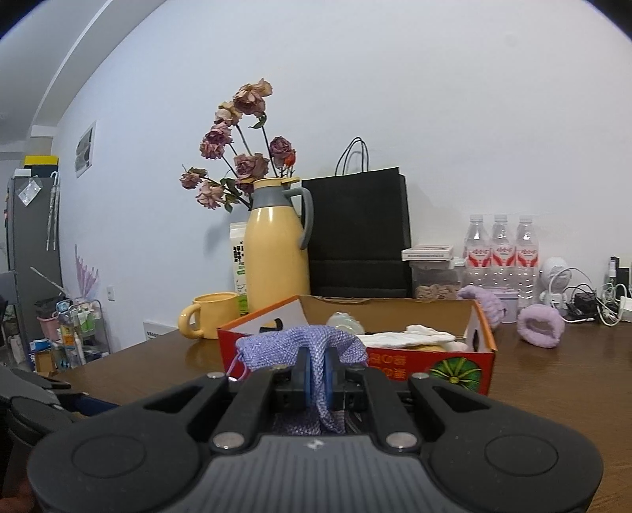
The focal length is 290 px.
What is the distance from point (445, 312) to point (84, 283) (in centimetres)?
221.7

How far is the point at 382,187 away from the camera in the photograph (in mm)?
603

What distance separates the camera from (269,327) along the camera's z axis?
0.47 metres

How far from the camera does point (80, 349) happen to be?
1.37m

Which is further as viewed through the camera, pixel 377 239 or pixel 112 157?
pixel 112 157

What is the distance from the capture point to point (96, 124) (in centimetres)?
135.3

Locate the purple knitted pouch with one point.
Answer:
(300,347)

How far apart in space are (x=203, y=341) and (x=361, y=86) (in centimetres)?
76.3

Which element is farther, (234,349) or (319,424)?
(234,349)

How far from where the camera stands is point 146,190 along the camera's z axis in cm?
113.9

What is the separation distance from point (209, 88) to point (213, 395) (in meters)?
1.21

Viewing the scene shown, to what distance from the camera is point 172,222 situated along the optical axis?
1.08 m

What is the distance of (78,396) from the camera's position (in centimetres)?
17.8

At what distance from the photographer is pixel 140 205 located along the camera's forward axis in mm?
1173

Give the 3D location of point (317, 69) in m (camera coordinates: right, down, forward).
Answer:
(0.003, -0.654, 0.718)

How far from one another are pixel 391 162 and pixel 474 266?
33.3 cm

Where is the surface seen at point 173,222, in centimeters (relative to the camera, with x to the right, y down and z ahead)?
(-58.2, -25.5, 107.8)

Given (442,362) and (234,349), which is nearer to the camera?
(442,362)
